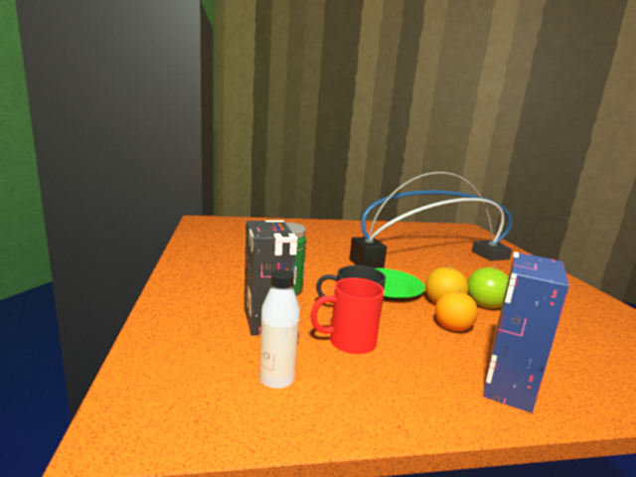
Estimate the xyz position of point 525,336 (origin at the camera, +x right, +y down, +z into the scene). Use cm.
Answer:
(25.8, 12.2, 50.8)

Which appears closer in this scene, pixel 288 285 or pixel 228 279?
pixel 288 285

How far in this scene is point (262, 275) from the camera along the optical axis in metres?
0.624

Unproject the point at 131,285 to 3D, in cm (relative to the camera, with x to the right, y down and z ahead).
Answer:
(-66.8, 16.9, 146.3)

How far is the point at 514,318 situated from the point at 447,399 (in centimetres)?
13.9

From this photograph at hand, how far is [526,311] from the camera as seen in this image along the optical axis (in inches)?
19.69

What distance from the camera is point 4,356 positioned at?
6.580 feet

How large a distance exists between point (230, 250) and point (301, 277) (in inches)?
11.47

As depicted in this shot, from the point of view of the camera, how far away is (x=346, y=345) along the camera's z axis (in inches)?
24.60

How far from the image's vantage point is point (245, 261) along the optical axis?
694mm

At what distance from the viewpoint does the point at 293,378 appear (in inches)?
21.72

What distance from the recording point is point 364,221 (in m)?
0.967

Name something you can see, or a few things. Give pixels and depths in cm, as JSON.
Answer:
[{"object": "bottle", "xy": [279, 331], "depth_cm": 51.2}, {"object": "box", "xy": [260, 260], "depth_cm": 61.6}, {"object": "mug", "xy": [353, 315], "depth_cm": 60.7}]

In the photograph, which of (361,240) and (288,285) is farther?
(361,240)

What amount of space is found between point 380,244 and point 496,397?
46.6 cm

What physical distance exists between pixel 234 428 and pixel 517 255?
429mm

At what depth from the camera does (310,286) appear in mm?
850

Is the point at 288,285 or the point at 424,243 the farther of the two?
the point at 424,243
